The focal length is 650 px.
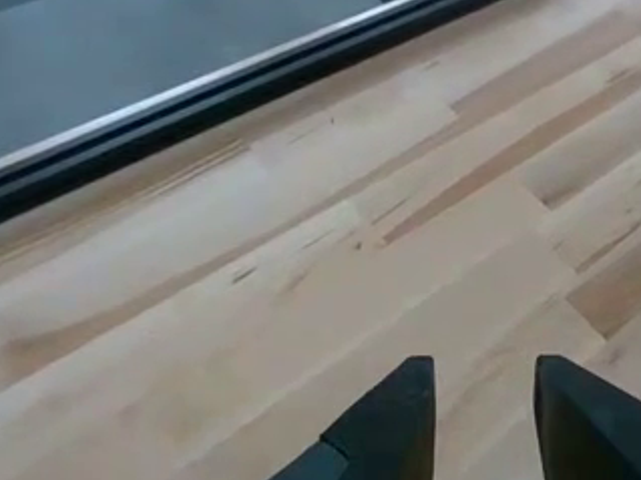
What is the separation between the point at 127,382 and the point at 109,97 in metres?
1.428

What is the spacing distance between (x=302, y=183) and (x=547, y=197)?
169 millimetres

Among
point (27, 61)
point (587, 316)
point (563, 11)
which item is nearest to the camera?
point (587, 316)

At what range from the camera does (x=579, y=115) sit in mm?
488

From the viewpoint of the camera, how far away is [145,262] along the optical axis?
39.8 centimetres

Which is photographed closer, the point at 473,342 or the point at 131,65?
the point at 473,342

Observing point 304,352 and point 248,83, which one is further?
point 248,83

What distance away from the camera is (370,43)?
19.72 inches

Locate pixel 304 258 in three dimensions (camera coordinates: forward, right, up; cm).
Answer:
(40.4, -0.8, -1.1)

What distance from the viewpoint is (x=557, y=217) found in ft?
1.413

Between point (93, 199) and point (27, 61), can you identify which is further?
point (27, 61)

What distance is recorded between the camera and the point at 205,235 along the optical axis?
1.345 ft

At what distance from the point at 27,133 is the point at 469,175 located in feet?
4.509

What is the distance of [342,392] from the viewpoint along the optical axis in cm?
35.7

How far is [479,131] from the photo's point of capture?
0.471 meters

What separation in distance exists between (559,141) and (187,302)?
11.32 inches

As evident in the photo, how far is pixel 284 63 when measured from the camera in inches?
18.84

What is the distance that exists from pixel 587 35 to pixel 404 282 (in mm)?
307

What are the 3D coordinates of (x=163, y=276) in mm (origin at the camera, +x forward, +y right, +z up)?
(393, -88, -21)

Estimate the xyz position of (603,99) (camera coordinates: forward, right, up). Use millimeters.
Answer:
(498, 227, 114)

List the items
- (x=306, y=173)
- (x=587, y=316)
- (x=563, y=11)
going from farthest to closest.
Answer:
(x=563, y=11) > (x=306, y=173) > (x=587, y=316)

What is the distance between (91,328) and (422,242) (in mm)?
197

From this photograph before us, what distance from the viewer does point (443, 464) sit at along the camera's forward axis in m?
0.335
